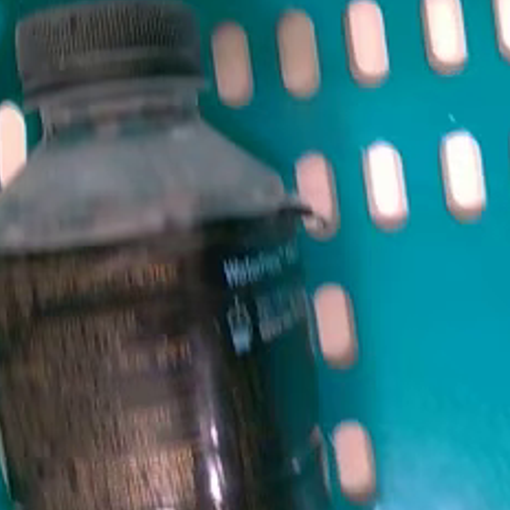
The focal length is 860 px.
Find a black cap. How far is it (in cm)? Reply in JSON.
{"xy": [80, 45], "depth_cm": 17.7}
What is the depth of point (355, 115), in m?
0.224
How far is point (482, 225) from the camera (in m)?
0.221
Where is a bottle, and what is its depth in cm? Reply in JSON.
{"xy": [137, 256], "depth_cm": 16.4}
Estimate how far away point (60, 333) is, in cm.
16.6
